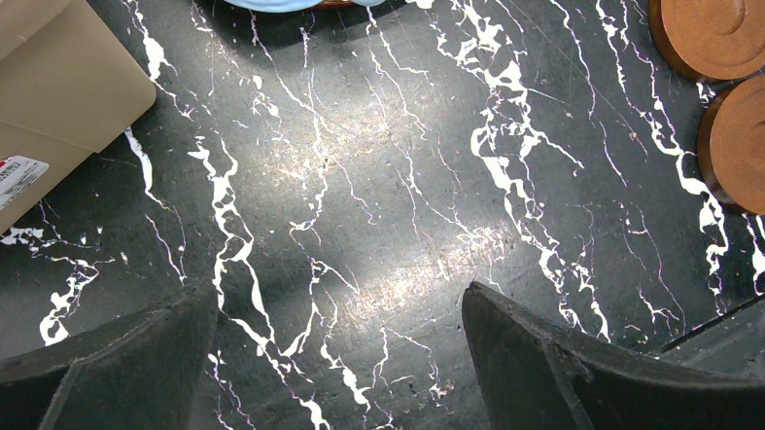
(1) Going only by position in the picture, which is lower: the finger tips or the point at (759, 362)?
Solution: The point at (759, 362).
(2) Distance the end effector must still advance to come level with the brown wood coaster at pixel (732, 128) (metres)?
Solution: 0.188 m.
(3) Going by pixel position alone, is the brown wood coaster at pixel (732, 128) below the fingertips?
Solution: No.
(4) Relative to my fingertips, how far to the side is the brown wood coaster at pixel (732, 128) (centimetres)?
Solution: Right 30.1 cm.
